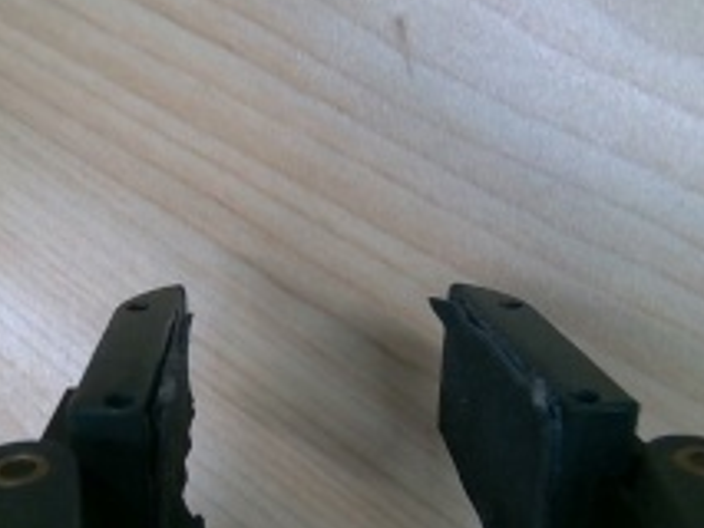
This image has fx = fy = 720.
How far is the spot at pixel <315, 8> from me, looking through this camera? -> Approximately 12.4 cm.
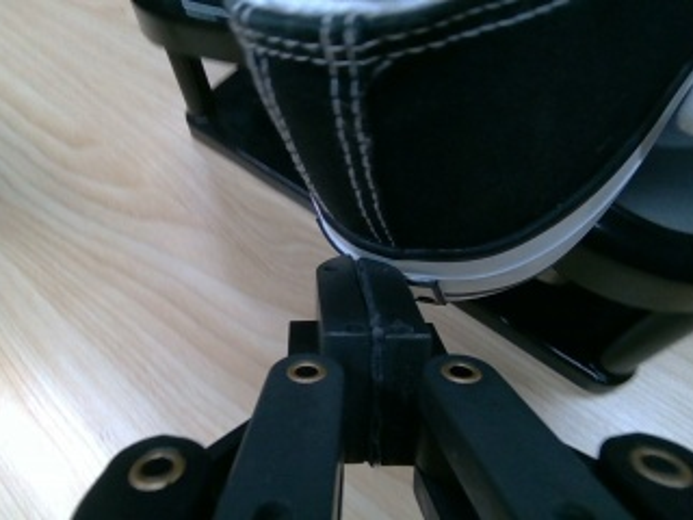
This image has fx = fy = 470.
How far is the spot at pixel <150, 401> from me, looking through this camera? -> Approximately 21.3 cm.
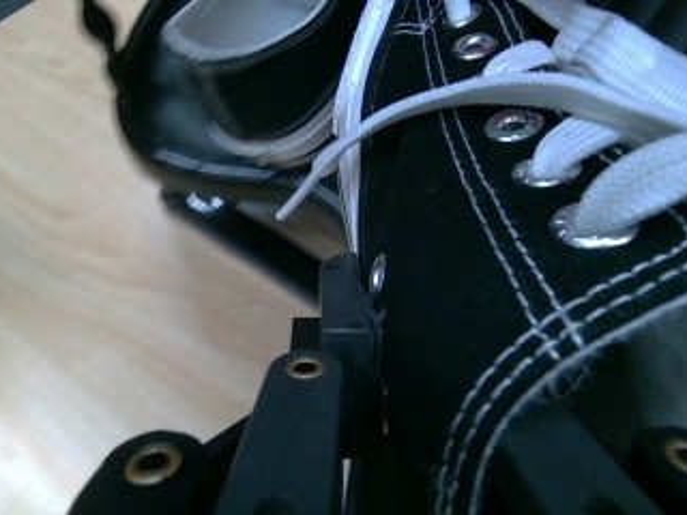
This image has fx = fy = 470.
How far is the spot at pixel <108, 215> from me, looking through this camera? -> Approximately 33.6 cm.
